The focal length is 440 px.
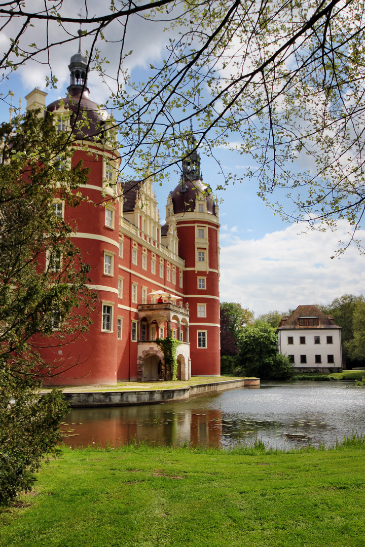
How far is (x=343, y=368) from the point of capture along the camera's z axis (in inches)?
2603

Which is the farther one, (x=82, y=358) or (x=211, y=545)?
(x=82, y=358)

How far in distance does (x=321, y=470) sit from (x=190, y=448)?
3.69 meters

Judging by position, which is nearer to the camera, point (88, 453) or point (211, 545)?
point (211, 545)

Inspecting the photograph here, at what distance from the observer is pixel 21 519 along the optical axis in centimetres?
484

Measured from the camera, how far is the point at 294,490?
544cm

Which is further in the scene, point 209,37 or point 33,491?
point 33,491

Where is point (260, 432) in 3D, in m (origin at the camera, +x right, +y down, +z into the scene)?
(2.19, 4.49, 12.45)

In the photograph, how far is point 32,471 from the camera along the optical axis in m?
5.06

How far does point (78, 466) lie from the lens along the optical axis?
7.07 metres

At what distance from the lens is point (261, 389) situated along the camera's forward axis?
33312 mm

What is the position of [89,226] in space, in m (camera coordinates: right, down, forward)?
(-5.10, -2.61, 24.36)

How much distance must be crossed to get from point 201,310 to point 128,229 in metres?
16.4

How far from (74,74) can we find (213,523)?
2957cm

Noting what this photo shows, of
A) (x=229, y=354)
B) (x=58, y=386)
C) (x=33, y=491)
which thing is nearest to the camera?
(x=33, y=491)

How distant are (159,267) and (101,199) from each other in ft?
47.6

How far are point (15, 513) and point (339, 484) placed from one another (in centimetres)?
394

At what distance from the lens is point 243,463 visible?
7.48m

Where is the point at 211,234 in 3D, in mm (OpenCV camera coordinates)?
(2996, -4056, 46250)

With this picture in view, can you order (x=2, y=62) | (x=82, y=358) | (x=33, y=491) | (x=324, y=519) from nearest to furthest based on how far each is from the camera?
(x=2, y=62)
(x=324, y=519)
(x=33, y=491)
(x=82, y=358)

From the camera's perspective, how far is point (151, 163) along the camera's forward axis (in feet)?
17.4

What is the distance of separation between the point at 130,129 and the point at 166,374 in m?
28.4

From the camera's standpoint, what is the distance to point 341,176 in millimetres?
6285
